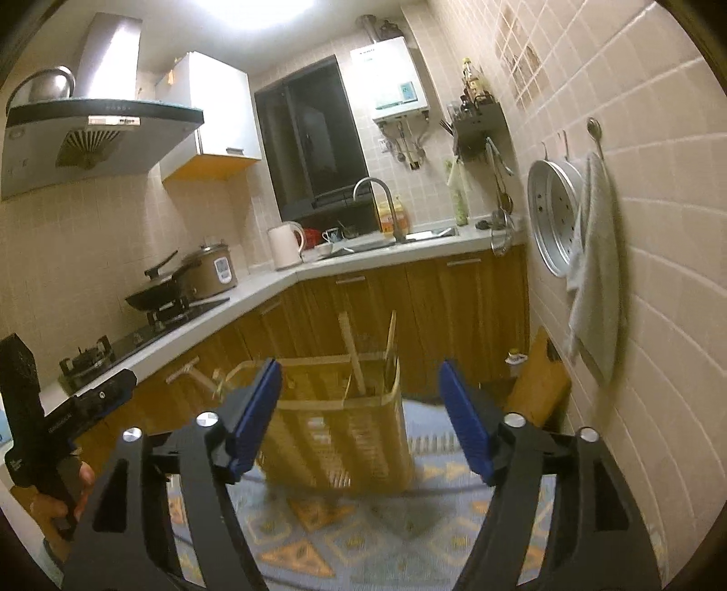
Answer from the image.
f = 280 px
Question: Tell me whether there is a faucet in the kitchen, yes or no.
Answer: Yes, there is a curved faucet at the sink.

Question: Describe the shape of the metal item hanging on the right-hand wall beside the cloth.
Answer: It is round.

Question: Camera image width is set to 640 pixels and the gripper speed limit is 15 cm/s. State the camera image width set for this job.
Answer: 640 pixels

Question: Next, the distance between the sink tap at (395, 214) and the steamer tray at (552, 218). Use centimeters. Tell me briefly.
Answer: My estimate is 100.0 cm.

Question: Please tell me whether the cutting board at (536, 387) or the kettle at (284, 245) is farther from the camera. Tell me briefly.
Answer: The kettle, I'd say.

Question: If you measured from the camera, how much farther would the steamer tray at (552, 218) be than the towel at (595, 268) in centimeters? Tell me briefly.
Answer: The gap is 24.7 cm.

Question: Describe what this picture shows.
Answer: A wide-angle view of a tiled kitchen with wooden cabinets, a pale countertop, a stove under a range hood and a large yellowish bin on a patterned floor, with dark gripper fingers in the foreground.

